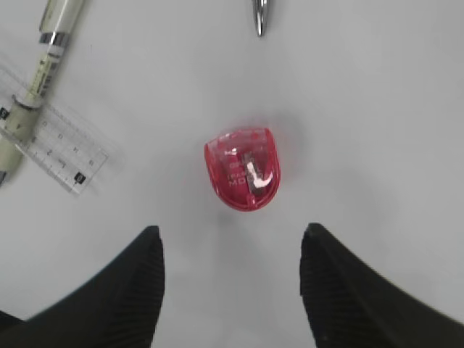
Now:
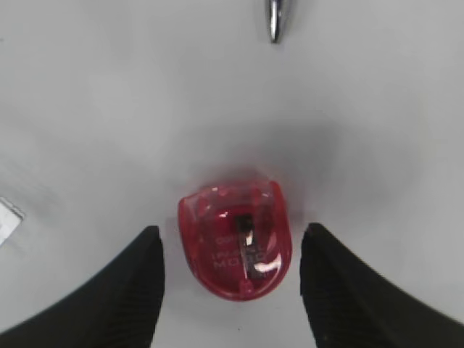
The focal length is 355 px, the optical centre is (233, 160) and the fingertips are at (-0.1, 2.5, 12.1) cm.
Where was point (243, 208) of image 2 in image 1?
[246, 145]
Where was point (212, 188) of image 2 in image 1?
[226, 134]
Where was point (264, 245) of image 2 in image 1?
[261, 168]
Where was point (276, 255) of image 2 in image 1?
[269, 174]
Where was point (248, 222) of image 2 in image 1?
[250, 153]
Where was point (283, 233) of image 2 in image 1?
[274, 160]
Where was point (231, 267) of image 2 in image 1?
[240, 184]
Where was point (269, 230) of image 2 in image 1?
[264, 159]
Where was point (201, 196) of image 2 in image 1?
[218, 140]
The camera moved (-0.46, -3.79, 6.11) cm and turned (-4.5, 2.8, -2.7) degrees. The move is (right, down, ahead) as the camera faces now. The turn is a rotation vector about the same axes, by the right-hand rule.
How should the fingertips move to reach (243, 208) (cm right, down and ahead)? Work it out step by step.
Match in image 1: (246, 145)
Lens distortion: small
Without the rotation = (246, 145) rotated by (4.5, -2.8, 2.7) degrees = (230, 117)
Shift in y = 117 - 208 = -91 px
Pixels from centre = 117 - 160 = -43 px
Depth = (focal length * move down - pixels from centre * move ahead) / shift = (355 * (-3.79) - (-43) * 6.11) / (-91) = (-1345.45 - (-262.73)) / (-91) = -1082.72 / (-91) = 11.9 cm
Right of the camera = (x - centre x) * depth / focal length = (243 - 233) * 11.9 / 355 = 0.3 cm
Down from the camera = (y - centre y) * depth / focal length = (208 - 160) * 11.9 / 355 = 1.6 cm
Offset = (right, down, depth) - fingertips = (0.3, 1.6, 11.9) - (-0.1, 2.5, 12.1) = (0.4, -0.9, -0.2) cm
Between the fingers? yes
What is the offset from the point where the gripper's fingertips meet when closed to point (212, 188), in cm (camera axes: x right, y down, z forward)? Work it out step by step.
Match in image 1: (226, 134)
Lens distortion: small
Without the rotation = (226, 134) rotated by (4.5, -2.8, 2.7) degrees = (210, 105)
Shift in y = 105 - 188 = -83 px
Pixels from centre = 105 - 160 = -55 px
Depth = (focal length * move down - pixels from centre * move ahead) / shift = (355 * (-3.79) - (-55) * 6.11) / (-83) = (-1345.45 - (-336.05)) / (-83) = -1009.4 / (-83) = 12.2 cm
Right of the camera = (x - centre x) * depth / focal length = (212 - 233) * 12.2 / 355 = -0.7 cm
Down from the camera = (y - centre y) * depth / focal length = (188 - 160) * 12.2 / 355 = 1.0 cm
Offset = (right, down, depth) - fingertips = (-0.7, 1.0, 12.2) - (-0.1, 2.5, 12.1) = (-0.6, -1.5, 0.1) cm
Between the fingers? maybe
